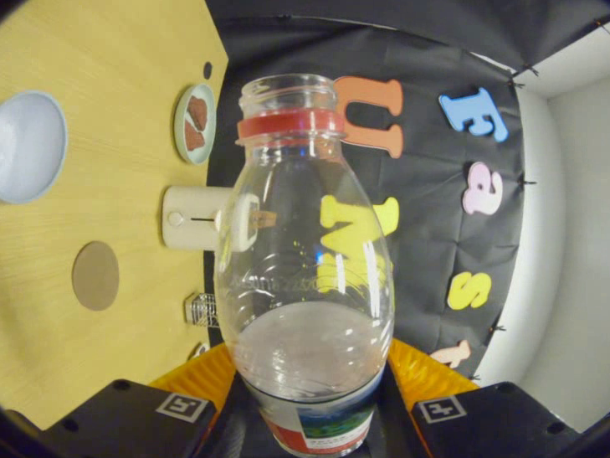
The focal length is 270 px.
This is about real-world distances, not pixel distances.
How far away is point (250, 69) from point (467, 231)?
1.107 metres

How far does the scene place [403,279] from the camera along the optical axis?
3.151 feet

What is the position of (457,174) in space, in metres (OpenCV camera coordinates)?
(0.619, -0.256, 0.979)

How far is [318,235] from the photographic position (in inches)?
3.24

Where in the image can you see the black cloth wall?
(440, 18)

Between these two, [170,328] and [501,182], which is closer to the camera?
[170,328]

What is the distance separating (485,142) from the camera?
995mm

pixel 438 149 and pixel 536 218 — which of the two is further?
pixel 536 218

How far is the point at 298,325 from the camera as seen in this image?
8.4 centimetres

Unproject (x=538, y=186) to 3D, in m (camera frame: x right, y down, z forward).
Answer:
(1.375, -0.293, 1.169)

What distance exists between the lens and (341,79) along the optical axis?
83.8 cm

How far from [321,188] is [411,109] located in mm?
1052

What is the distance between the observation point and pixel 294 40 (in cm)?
78.5

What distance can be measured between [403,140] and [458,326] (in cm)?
96.6

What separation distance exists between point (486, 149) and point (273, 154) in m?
1.294

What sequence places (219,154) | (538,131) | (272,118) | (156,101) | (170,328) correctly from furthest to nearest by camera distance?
(538,131)
(219,154)
(170,328)
(156,101)
(272,118)

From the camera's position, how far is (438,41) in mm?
806

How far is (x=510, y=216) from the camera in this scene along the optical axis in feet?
3.498
